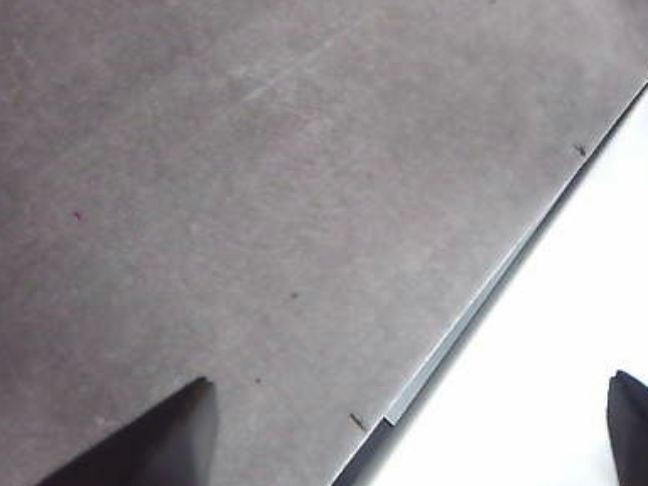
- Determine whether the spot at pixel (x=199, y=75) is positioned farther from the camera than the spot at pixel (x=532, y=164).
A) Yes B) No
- B
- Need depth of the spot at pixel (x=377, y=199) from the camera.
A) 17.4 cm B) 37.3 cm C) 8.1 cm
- B
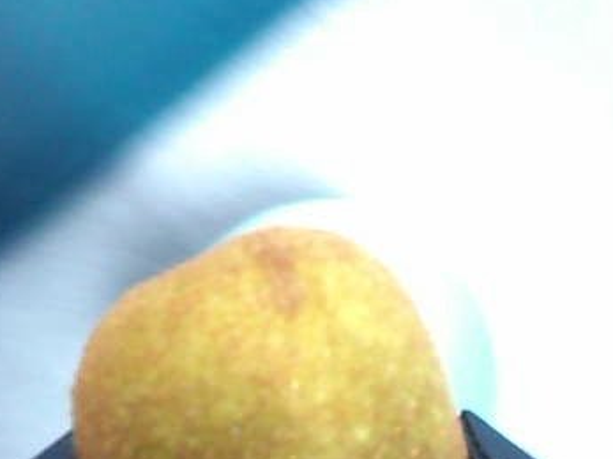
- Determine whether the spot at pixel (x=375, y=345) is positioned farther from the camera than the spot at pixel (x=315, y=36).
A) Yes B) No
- B
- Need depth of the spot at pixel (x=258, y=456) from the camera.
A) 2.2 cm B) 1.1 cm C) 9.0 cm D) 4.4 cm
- C
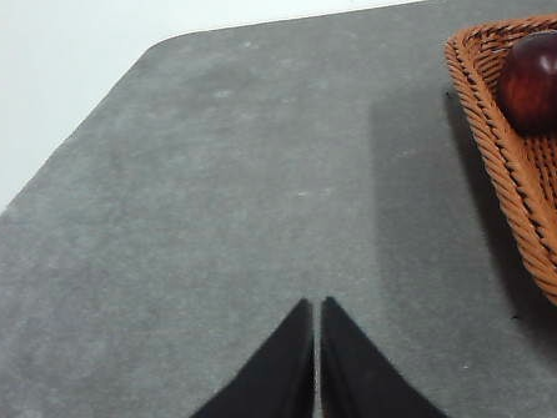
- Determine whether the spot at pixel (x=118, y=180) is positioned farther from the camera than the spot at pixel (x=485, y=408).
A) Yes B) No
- A
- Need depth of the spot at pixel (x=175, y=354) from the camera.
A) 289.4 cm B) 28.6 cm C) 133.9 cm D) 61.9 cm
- B
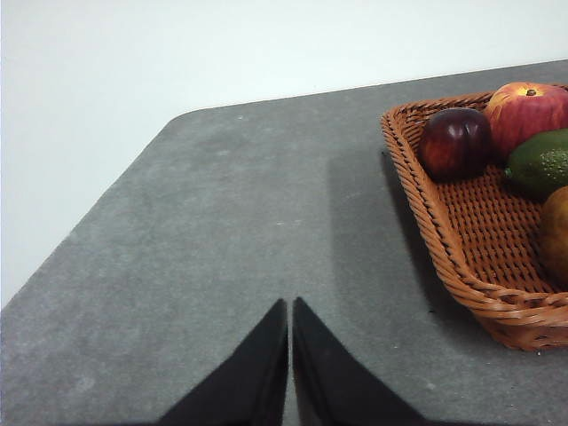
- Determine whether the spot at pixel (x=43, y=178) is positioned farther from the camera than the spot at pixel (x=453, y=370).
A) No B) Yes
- B
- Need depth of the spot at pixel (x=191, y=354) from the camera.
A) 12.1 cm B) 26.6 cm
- B
